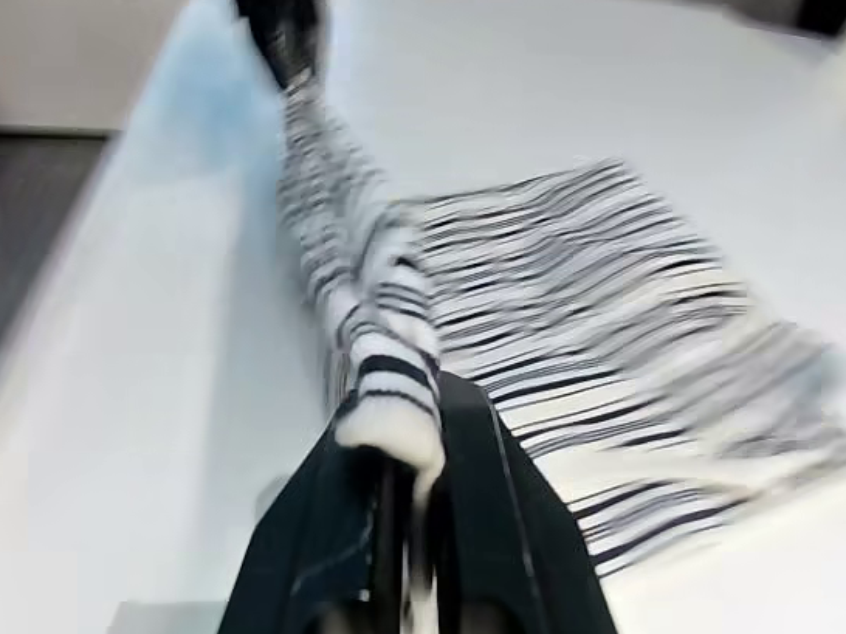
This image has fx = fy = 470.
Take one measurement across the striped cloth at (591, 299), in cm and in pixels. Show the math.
Physical span ~ 24.4 cm
Opposite edges: (505, 186), (751, 511)
Span in pixels = sqrt((751 - 505)**2 + (511 - 186)**2) = 408 px
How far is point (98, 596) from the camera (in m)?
0.16
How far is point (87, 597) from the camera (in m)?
0.16
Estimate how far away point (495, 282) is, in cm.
27.1
